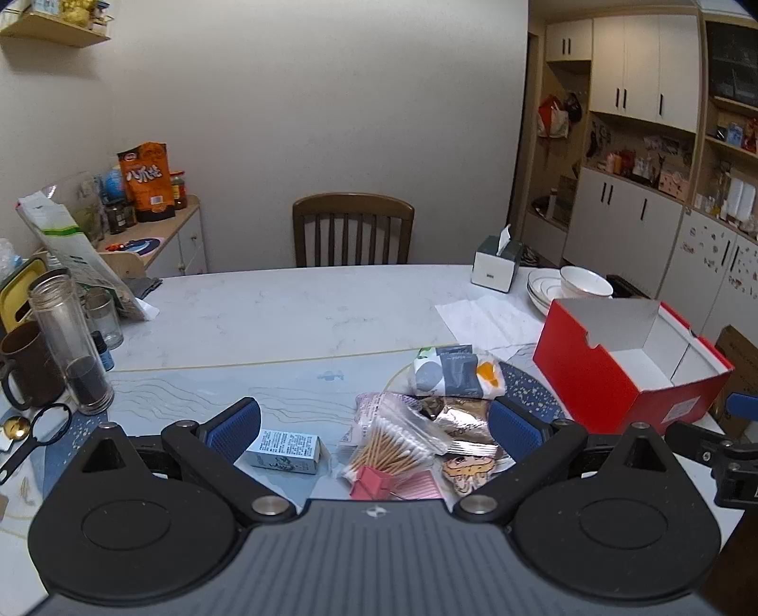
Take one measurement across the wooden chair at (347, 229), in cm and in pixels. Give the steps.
True size ≈ 44.7 cm
Edge pixels: (293, 231), (412, 227)
Apparent size = √((412 - 293)² + (231 - 227)²) = 119 px
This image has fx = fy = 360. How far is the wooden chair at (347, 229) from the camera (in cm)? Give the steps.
Depth = focal length · true size / apparent size = 360 · 44.7 / 119 = 135.2 cm
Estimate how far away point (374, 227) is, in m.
1.341
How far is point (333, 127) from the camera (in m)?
1.144
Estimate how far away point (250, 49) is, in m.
0.914
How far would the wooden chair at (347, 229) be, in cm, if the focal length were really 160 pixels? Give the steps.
Depth = focal length · true size / apparent size = 160 · 44.7 / 119 = 60.1 cm
